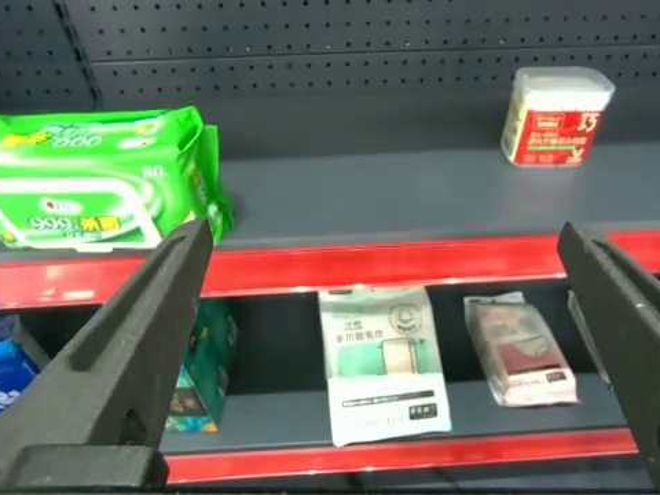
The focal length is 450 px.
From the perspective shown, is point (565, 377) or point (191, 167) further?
point (565, 377)

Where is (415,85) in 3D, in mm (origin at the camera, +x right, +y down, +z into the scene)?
(117, -221, 619)

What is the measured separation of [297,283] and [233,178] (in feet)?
0.475

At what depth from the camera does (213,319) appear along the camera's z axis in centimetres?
72.4

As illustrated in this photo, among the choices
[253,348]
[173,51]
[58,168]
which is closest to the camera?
[58,168]

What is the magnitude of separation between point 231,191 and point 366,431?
1.320ft

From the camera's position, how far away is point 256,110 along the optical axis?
60.3cm

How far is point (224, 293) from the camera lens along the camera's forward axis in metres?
0.409

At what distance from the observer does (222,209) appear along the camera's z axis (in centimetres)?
39.5

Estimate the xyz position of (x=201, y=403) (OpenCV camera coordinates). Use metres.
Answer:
(-0.191, 0.233, 0.682)

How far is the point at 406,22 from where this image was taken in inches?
22.72

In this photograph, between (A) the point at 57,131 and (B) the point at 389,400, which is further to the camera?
(B) the point at 389,400

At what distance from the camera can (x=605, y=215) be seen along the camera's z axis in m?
0.385

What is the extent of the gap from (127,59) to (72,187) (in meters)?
0.351

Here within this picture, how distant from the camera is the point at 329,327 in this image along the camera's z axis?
69.5cm

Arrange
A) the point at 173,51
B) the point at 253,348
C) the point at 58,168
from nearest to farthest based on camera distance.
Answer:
the point at 58,168 < the point at 173,51 < the point at 253,348

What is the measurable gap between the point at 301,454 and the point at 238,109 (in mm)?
515

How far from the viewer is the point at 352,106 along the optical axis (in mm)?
599

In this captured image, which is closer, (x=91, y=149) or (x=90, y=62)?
(x=91, y=149)

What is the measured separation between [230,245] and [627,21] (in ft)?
1.895

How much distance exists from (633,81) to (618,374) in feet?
2.198

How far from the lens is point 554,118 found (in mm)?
419

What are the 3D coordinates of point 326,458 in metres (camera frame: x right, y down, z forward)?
(-0.005, 0.328, 0.698)
